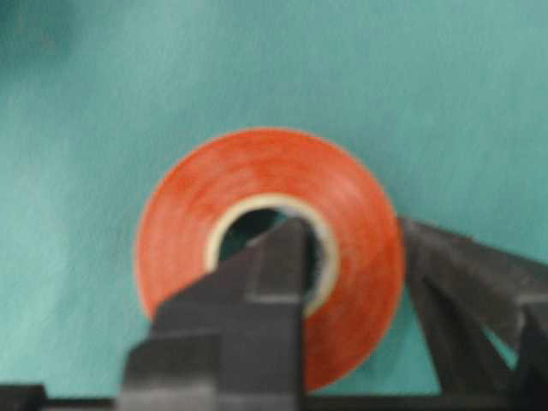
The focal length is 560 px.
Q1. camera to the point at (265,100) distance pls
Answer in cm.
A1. 17.1

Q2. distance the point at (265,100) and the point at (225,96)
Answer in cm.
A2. 1.2

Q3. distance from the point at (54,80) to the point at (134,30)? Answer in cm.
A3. 2.8

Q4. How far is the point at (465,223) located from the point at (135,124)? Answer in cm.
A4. 10.7

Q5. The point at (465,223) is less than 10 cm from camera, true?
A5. nope

